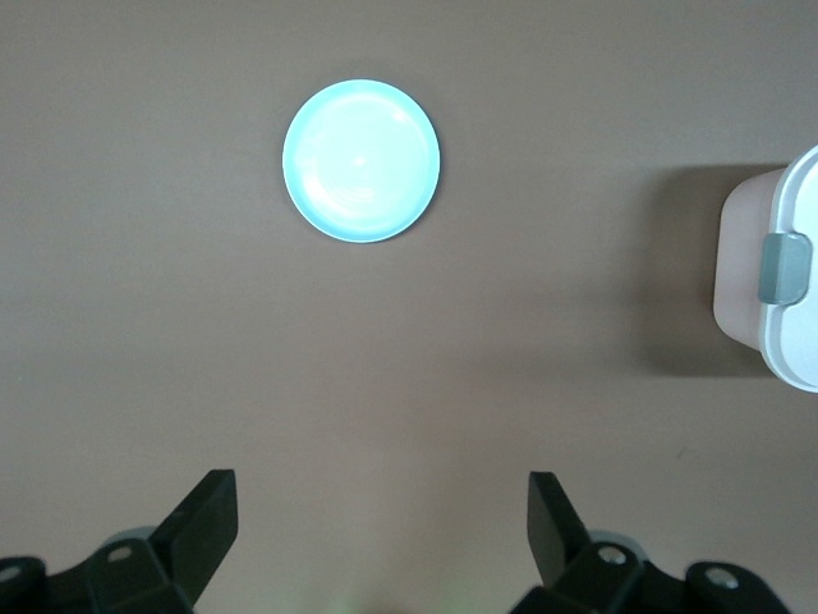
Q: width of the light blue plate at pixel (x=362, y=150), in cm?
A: 18.3cm
